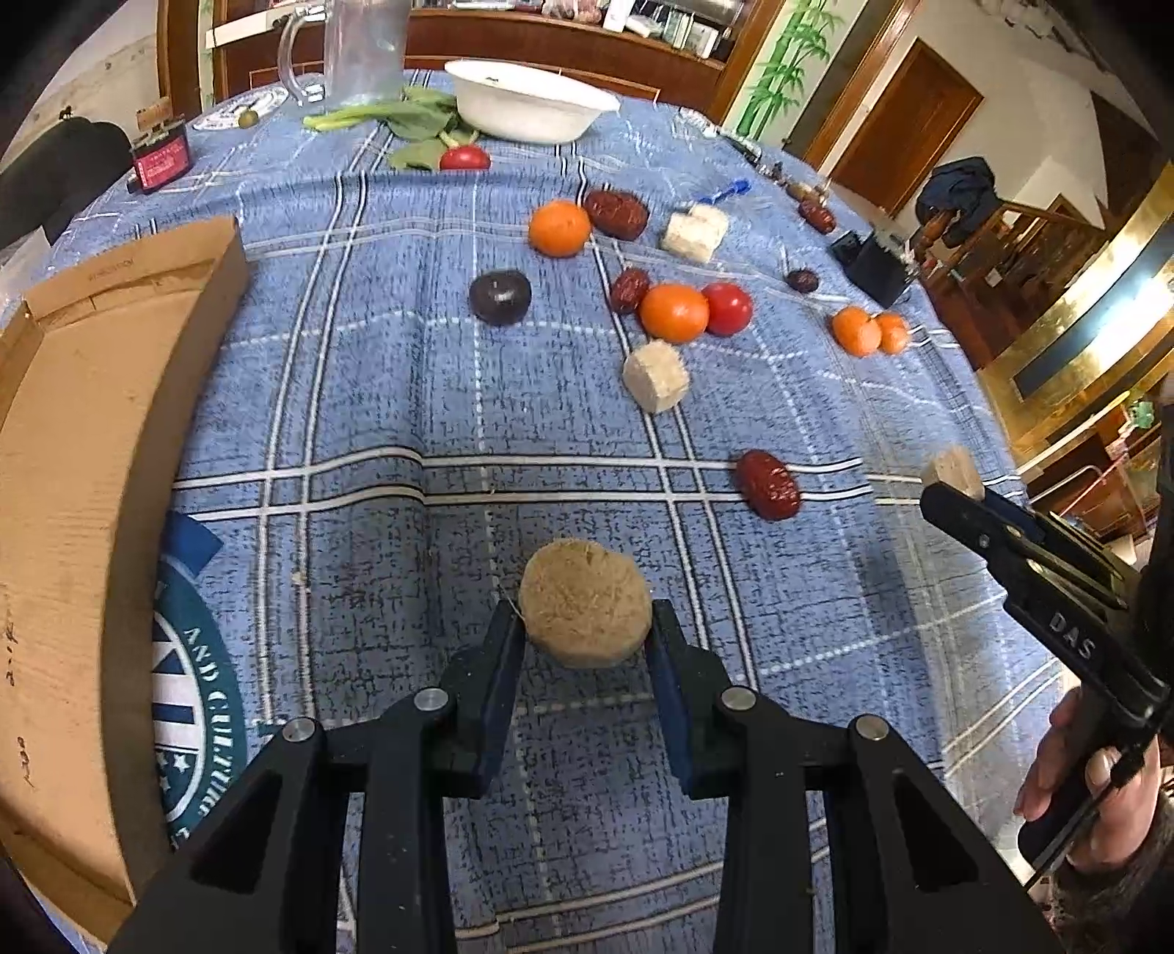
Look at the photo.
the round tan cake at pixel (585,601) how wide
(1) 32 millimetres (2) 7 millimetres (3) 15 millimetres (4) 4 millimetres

(1)

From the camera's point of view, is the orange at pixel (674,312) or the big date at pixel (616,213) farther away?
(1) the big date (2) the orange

(1)

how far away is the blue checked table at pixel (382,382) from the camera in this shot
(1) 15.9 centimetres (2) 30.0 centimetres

(1)

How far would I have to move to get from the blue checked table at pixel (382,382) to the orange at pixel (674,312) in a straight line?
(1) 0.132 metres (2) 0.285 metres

(1)

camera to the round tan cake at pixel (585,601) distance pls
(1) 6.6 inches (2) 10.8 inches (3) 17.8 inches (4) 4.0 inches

(4)

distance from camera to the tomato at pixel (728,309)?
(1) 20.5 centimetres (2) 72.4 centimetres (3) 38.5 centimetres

(1)

